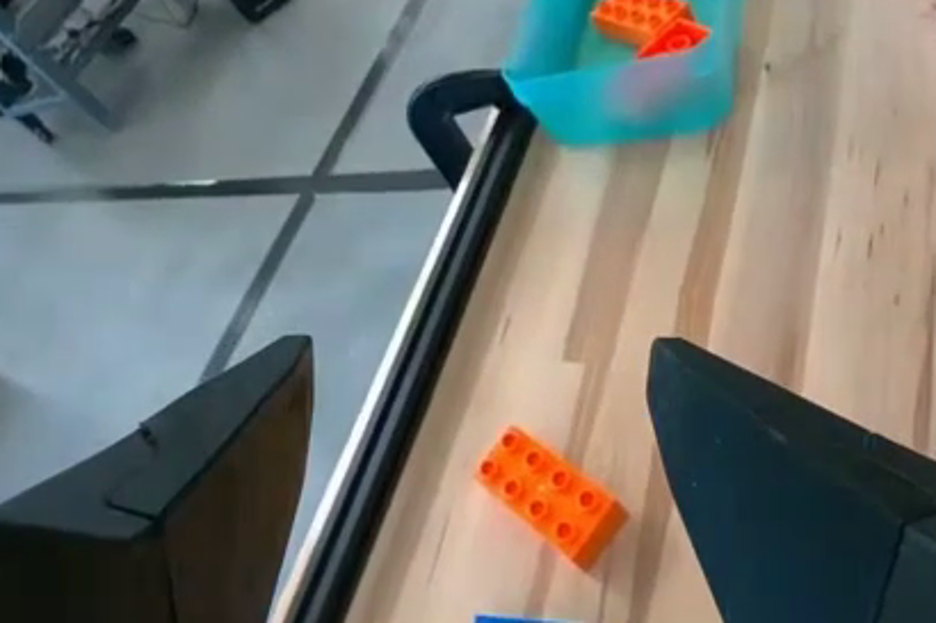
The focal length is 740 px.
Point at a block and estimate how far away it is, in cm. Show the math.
Location: (571, 512)
Edge pixels: (491, 448), (607, 540)
Apparent size = sqrt((607 - 491)^2 + (540 - 448)^2) = 148 px
Physical size: about 6.6 cm
Depth = focal length * physical size / apparent size = 740 * 6.6 / 148 = 33.0 cm
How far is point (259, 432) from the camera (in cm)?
7.9
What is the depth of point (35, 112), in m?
3.77
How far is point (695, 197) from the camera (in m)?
0.40
